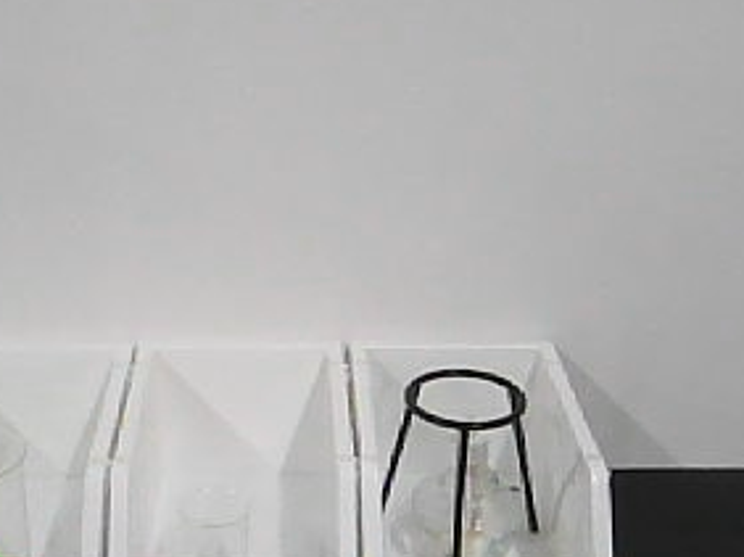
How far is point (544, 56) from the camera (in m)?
0.894
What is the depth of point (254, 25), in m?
0.885
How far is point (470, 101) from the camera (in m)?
0.905
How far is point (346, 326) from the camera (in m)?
0.976
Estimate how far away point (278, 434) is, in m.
1.002
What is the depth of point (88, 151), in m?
0.916
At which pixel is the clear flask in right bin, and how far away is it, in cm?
(470, 510), 89.8 cm
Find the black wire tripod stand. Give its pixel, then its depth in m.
(465, 397), 0.981 m
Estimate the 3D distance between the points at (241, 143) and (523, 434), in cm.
30.4
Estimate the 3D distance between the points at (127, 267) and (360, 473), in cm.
25.7
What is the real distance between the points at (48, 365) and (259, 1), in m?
0.307
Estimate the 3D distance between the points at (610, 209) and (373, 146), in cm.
17.8
